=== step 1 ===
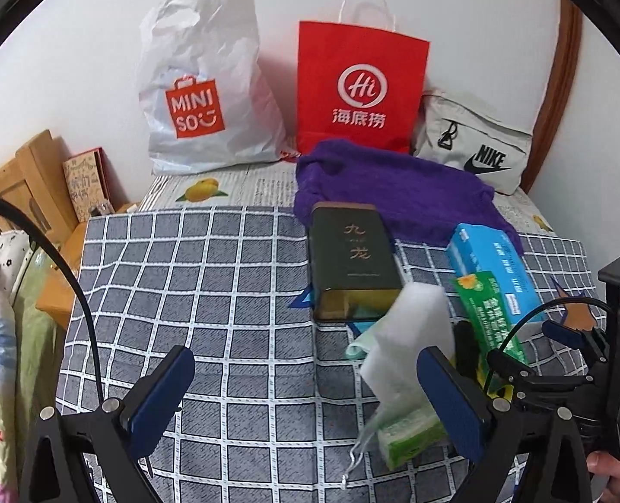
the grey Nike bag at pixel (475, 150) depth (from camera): 45 cm
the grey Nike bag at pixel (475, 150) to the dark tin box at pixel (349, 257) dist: 43 cm
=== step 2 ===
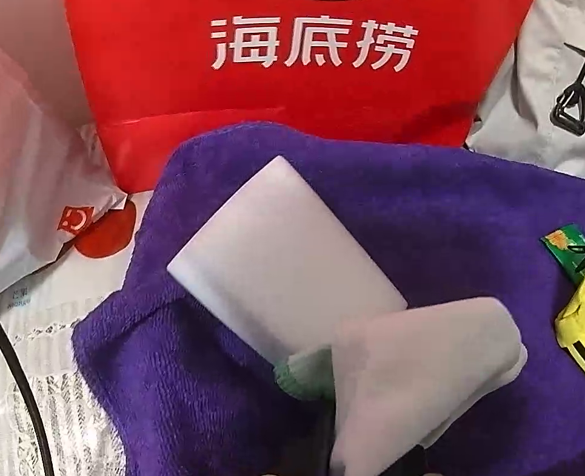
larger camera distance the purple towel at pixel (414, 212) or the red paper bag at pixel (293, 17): the purple towel
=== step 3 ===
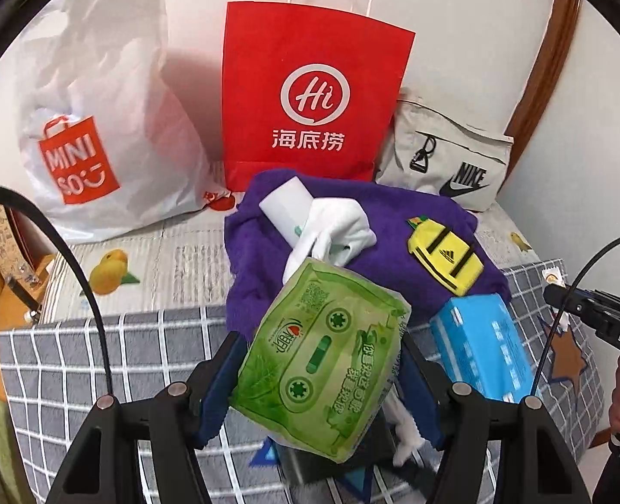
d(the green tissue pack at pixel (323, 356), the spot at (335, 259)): 18 cm
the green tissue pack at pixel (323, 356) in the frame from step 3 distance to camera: 9 cm
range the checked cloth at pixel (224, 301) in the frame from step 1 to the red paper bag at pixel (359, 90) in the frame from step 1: 41 cm
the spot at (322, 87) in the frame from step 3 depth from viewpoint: 28 cm
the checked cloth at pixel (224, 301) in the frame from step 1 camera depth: 27 cm
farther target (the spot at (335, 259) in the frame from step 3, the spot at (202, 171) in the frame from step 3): the spot at (202, 171) in the frame from step 3
